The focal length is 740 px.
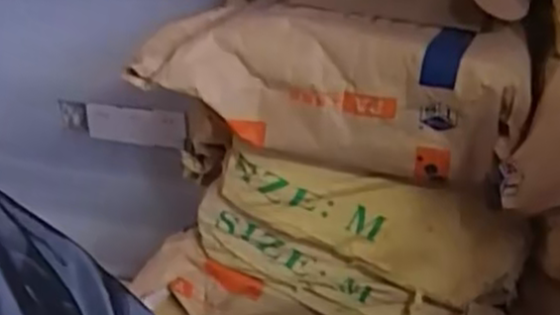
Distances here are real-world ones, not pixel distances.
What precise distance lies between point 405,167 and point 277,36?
0.25 metres

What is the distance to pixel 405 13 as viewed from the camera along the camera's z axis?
41.27 inches

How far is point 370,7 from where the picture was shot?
1.05m

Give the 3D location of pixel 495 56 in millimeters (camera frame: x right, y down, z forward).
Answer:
(279, -130, 1005)

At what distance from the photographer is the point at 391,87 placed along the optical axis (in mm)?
989

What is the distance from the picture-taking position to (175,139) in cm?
182.8

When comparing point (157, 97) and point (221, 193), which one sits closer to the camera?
point (221, 193)

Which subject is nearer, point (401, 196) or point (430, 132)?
point (430, 132)

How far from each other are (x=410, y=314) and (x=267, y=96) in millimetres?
391

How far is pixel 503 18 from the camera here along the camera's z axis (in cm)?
103.2

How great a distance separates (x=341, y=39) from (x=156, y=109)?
2.922ft

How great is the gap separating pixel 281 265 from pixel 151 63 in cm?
38.7

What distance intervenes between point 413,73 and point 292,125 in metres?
0.17

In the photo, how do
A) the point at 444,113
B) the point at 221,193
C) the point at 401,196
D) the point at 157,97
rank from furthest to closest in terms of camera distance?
the point at 157,97
the point at 221,193
the point at 401,196
the point at 444,113

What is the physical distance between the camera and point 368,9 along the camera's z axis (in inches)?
41.61

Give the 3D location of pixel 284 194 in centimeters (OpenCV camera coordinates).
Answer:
(0.7, 5.5, 110.6)

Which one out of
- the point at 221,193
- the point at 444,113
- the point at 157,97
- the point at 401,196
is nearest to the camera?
the point at 444,113

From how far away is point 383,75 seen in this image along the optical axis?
99.8cm

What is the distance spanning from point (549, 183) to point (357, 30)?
312mm

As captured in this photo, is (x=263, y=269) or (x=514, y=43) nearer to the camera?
(x=514, y=43)

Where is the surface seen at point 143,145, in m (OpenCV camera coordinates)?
(-0.348, -0.032, 1.883)

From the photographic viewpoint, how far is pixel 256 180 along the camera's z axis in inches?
44.48

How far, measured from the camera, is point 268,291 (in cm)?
123.1
